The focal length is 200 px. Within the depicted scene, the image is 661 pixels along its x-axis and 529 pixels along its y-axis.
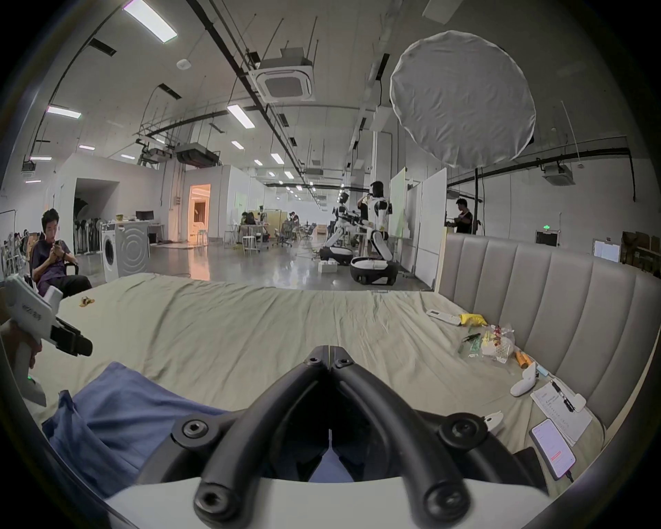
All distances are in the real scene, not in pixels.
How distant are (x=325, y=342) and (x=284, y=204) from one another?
24.140 feet

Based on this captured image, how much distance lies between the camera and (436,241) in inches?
100.25

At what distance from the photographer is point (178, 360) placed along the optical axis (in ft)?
1.11

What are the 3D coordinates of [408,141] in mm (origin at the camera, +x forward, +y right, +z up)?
(5765, 2803, 4418)

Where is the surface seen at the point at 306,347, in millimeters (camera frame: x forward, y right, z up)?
(497, -64, -223)

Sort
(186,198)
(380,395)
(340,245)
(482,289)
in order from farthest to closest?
(186,198) > (340,245) > (482,289) > (380,395)

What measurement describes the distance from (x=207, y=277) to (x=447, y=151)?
346.8cm

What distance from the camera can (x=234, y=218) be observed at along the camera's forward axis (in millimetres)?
6604

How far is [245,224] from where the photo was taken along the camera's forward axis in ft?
19.22

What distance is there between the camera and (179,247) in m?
5.00

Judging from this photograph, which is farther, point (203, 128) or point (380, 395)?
point (203, 128)

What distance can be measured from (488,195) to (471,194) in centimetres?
96.8

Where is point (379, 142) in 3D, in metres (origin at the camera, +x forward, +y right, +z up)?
(5.428, 1.572, 3.957)

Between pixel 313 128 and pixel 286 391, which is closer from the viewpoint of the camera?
pixel 286 391

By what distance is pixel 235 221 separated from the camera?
6.63m

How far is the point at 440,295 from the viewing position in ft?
3.10

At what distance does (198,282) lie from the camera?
90.0 centimetres

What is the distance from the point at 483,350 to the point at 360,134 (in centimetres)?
755.1

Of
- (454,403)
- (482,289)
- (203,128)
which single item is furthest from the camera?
(203,128)

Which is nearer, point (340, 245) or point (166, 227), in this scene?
point (340, 245)

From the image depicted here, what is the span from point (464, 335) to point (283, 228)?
6663 millimetres

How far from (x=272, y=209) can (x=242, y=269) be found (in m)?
4.39

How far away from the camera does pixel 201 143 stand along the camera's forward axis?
5.38m
